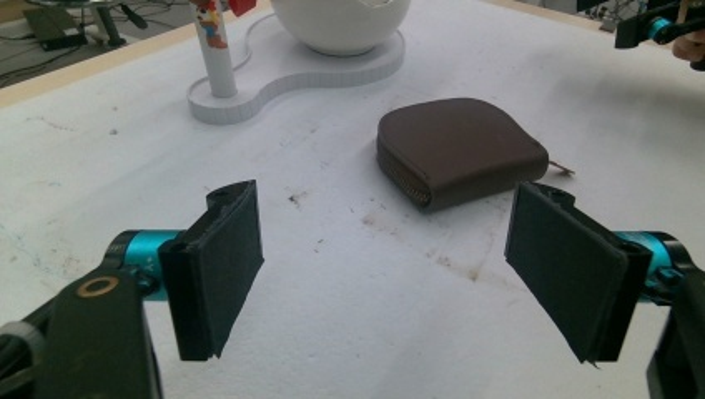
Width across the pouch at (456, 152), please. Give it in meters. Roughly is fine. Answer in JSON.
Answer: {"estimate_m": 0.11}
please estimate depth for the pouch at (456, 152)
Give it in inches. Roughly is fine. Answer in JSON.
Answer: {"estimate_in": 9}
